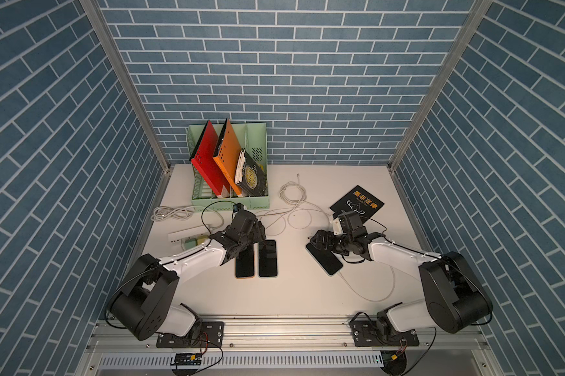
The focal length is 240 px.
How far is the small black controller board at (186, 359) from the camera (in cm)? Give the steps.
True size: about 9.1 cm
Edges: (170, 359), (201, 359)
Apparent size = 201 - 170 = 31 px
Distance = focal length * true size / apparent size = 240 * 9.1 / 31 = 70.5 cm
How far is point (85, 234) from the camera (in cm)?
72.0
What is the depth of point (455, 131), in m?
0.858
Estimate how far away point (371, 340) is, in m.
0.740
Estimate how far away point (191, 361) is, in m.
0.736
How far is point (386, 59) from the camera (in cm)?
86.7
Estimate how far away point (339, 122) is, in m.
1.072
